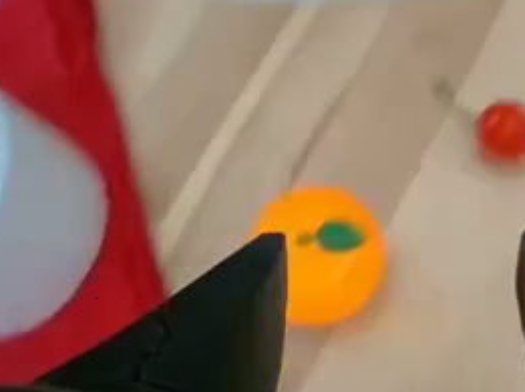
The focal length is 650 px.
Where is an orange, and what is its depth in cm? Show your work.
Location: (326, 224)
Endpoints: (303, 189), (349, 317)
Span in the image = √((349 − 303)² + (317 − 189)²) = 136 px
Real span ≈ 4.9 cm
Depth = focal length × real span ÷ span in the image = 650 × 4.9 ÷ 136 = 23.4 cm
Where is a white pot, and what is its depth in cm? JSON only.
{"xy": [5, 276], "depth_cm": 24.4}
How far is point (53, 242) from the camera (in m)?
0.26
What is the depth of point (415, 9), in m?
0.31
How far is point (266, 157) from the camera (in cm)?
29.5
